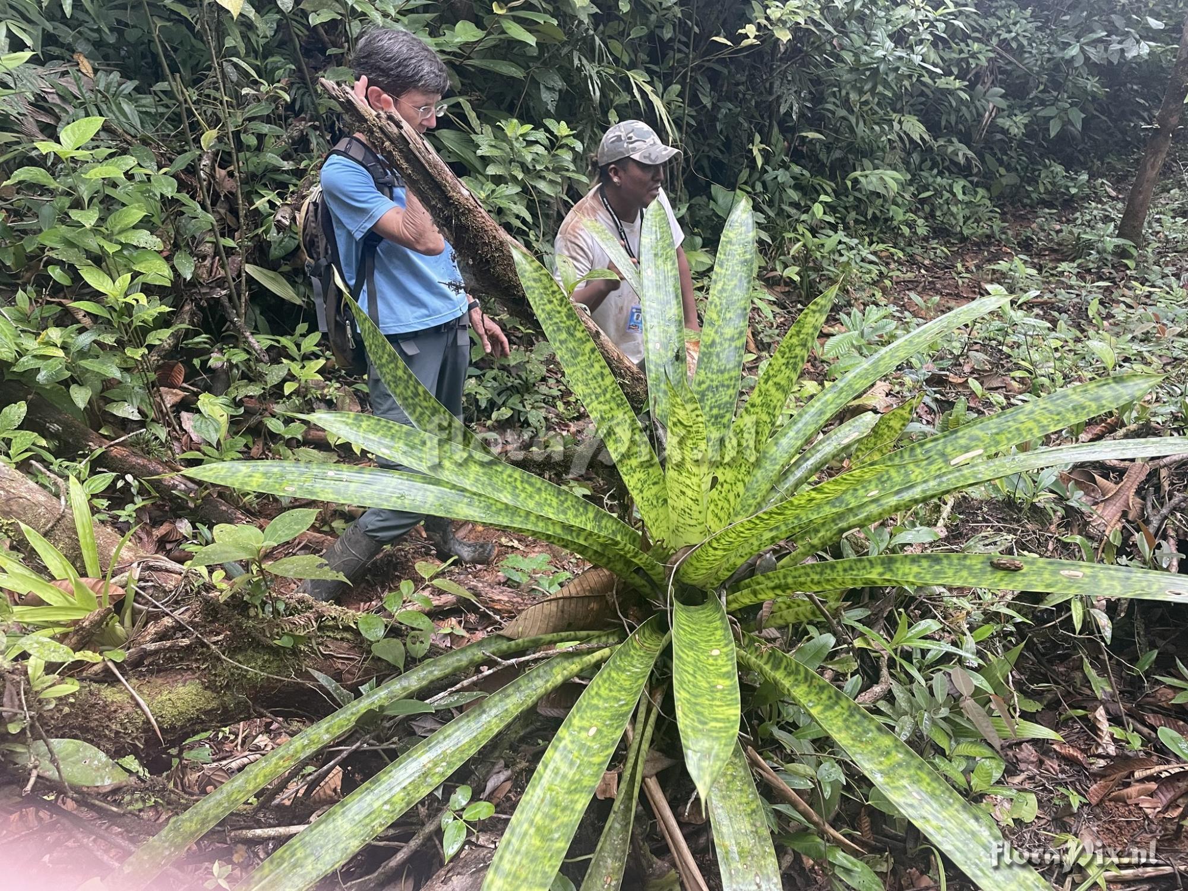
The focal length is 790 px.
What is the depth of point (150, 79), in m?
3.286
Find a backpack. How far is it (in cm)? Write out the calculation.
Pixel: (332, 262)
Opposite edges: (337, 365), (349, 136)
Apparent size = √((349 - 337)² + (365 - 136)²) = 229 px
Real size ≈ 66.2 cm
Distance from the camera = focal length · real size / apparent size = 790 · 66.2 / 229 = 228.4 cm
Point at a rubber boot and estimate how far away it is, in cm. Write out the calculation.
Pixel: (343, 563)
Opposite edges: (312, 596), (368, 534)
Apparent size = √((368 - 312)² + (596 - 534)²) = 84 px
Real size ≈ 24.0 cm
Distance from the camera = focal length · real size / apparent size = 790 · 24.0 / 84 = 225.7 cm
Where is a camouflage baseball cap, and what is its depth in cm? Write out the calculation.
Pixel: (633, 144)
Opposite edges: (600, 142), (678, 149)
Apparent size = √((678 - 600)² + (149 - 142)²) = 78 px
Real size ≈ 26.3 cm
Distance from the camera = focal length · real size / apparent size = 790 · 26.3 / 78 = 266.4 cm
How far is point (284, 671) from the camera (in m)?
1.592
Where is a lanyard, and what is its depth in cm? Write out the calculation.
Pixel: (616, 222)
Opposite edges: (599, 186), (633, 259)
Apparent size = √((633 - 599)² + (259 - 186)²) = 81 px
Real size ≈ 27.1 cm
Distance from the camera = focal length · real size / apparent size = 790 · 27.1 / 81 = 264.3 cm
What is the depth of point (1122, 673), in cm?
183.8
